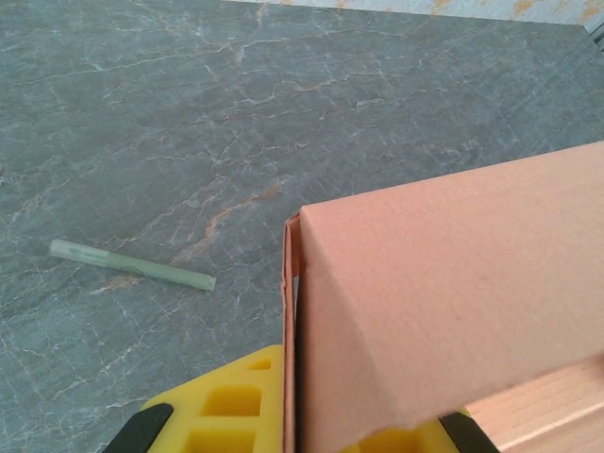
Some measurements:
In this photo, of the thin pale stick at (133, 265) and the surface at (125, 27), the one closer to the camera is the thin pale stick at (133, 265).
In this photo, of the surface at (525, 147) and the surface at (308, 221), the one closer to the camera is the surface at (308, 221).
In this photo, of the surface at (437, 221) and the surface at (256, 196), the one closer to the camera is the surface at (437, 221).
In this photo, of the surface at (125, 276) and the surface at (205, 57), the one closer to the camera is the surface at (125, 276).
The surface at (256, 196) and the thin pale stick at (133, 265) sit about 0.117 metres from each other.
